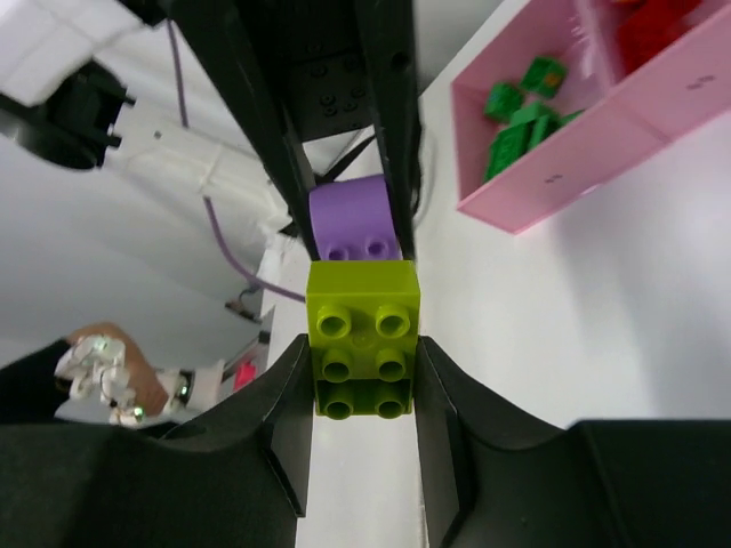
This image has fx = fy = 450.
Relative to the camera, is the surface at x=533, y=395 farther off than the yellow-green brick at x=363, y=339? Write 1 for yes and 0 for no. 1
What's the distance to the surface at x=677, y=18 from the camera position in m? Somewhere near 0.308 metres.
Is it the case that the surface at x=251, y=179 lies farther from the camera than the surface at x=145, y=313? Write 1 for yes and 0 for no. 0
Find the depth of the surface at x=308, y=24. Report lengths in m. 0.170 metres or so.
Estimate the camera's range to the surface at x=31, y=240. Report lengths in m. The surface at x=31, y=240 sits about 1.244 metres away.
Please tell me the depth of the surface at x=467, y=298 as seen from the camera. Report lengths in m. The camera is 0.467 metres from the surface at x=467, y=298.
